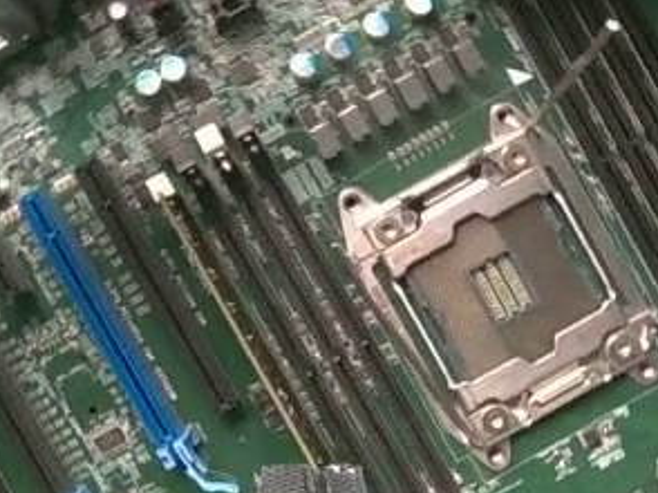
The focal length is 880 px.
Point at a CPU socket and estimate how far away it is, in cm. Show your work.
Position in the image: (495, 270)
Endpoints: (438, 172), (568, 402)
Span in the image = sqrt((568 - 438)^2 + (402 - 172)^2) = 264 px
Actual span: about 8.4 cm
Distance = focal length * actual span / span in the image = 880 * 8.4 / 264 = 28.0 cm
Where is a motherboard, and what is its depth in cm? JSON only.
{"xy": [381, 180], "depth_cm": 28.4}
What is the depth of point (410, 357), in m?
0.279
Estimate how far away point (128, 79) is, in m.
0.284
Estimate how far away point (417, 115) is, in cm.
28.3
